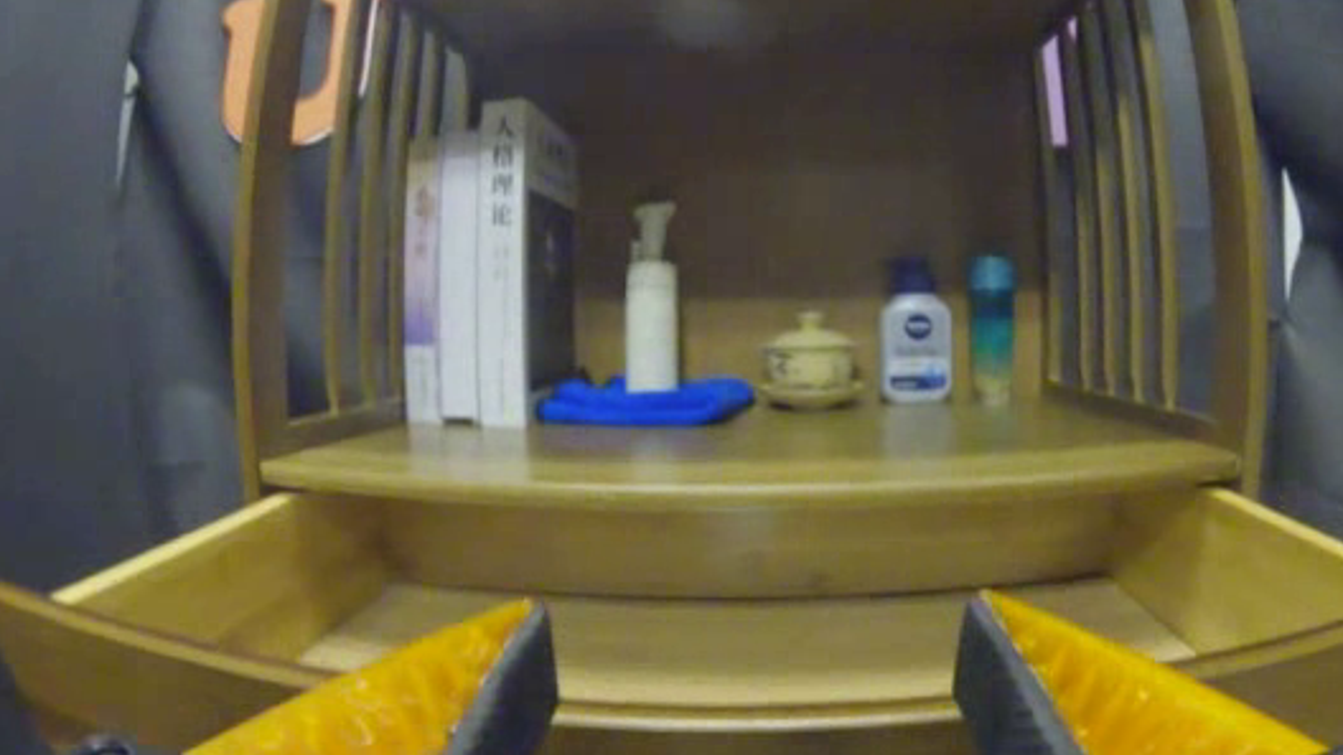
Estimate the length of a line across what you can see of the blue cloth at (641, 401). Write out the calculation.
Physical span ≈ 16.0 cm
Edges: (545, 401), (751, 401)
Apparent span = 751 - 545 = 206 px
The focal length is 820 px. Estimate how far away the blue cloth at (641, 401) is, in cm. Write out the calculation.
Depth = focal length * physical span / apparent span = 820 * 16.0 / 206 = 63.7 cm
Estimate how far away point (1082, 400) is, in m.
0.62
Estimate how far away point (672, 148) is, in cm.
72.3
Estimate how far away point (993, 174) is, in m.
0.72
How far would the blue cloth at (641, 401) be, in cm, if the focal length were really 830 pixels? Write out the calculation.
Depth = focal length * physical span / apparent span = 830 * 16.0 / 206 = 64.5 cm
